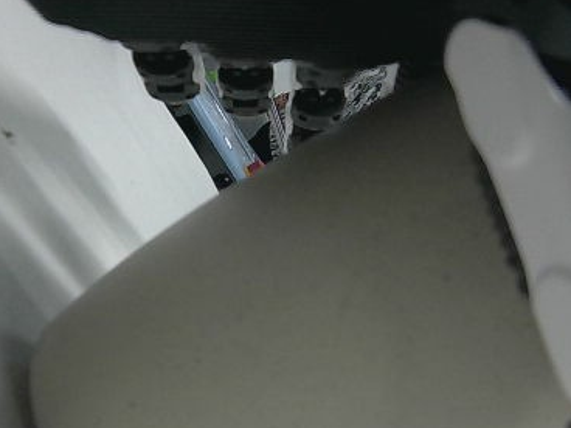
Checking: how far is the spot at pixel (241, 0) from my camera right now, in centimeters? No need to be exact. 9
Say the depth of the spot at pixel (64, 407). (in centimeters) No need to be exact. 13
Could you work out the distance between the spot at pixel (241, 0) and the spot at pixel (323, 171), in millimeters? 35
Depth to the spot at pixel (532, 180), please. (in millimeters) 79
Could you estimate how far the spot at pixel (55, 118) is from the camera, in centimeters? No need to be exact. 27
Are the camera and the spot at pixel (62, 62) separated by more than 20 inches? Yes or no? no
